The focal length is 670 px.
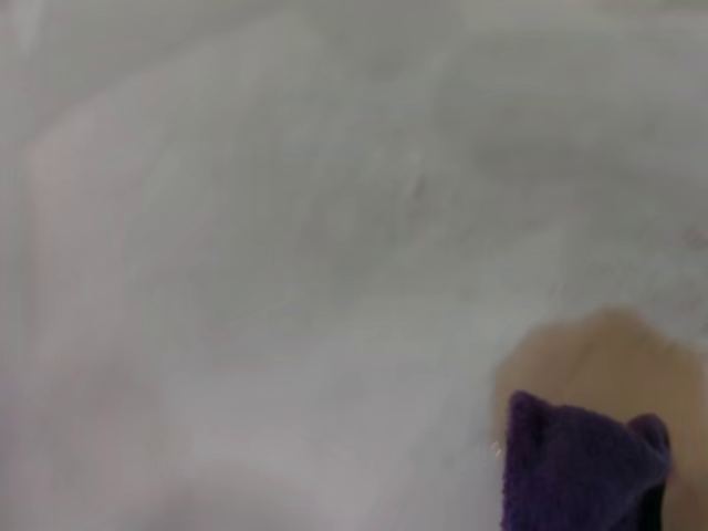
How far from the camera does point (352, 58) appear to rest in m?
0.276

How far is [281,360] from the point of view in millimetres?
229

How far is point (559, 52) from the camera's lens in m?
0.265

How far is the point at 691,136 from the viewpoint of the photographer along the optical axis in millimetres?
245

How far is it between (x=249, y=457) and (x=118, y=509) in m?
0.044

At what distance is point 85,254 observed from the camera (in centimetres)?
25.3

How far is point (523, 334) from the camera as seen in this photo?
0.224 metres

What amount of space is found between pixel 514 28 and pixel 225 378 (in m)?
0.178

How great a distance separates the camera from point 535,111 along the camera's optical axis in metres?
0.256

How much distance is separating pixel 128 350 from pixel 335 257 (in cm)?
8.0

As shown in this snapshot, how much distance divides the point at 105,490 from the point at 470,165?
0.168m

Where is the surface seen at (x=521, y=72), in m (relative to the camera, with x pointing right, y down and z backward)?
(0.063, -0.076, -0.264)

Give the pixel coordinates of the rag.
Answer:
(581,466)

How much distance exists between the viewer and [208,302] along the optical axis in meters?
0.240

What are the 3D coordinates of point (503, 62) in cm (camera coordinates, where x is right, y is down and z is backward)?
(5.6, -8.1, -26.6)
